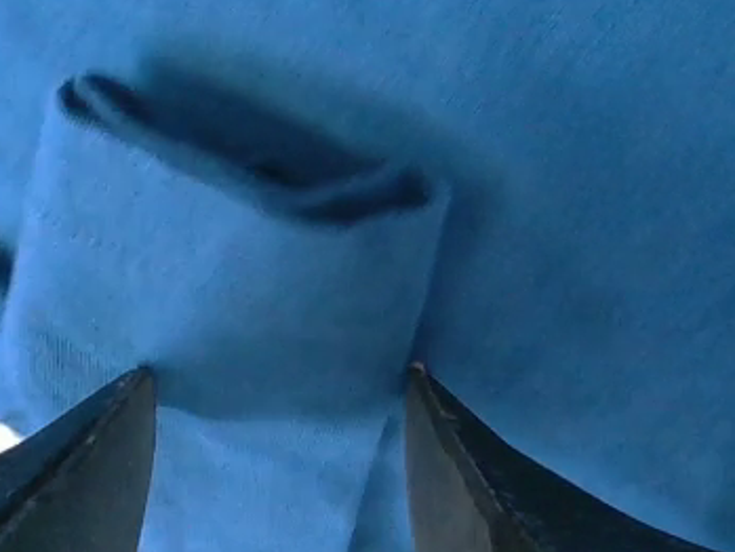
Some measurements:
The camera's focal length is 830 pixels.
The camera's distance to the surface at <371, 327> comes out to 130 millimetres.
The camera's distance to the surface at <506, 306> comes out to 130 millimetres.
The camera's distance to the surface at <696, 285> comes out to 114 millimetres.
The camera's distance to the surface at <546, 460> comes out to 149 millimetres.
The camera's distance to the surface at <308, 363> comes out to 136 millimetres.
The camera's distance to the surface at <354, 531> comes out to 185 millimetres.
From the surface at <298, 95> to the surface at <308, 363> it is 43 millimetres.
